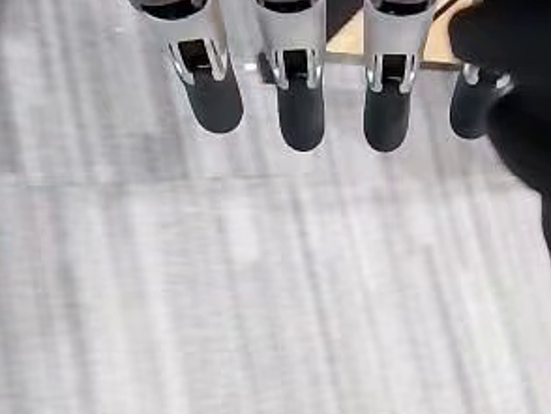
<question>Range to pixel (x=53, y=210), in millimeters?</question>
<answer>Roughly 576 millimeters</answer>
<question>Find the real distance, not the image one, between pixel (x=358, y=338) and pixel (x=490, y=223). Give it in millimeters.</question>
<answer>Roughly 337 millimeters</answer>
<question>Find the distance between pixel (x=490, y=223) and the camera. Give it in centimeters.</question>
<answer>Roughly 88 centimeters</answer>
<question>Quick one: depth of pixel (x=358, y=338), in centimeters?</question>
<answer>Roughly 69 centimeters</answer>
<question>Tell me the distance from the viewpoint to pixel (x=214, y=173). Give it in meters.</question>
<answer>Roughly 0.67 meters</answer>
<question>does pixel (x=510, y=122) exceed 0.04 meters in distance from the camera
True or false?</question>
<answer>True</answer>
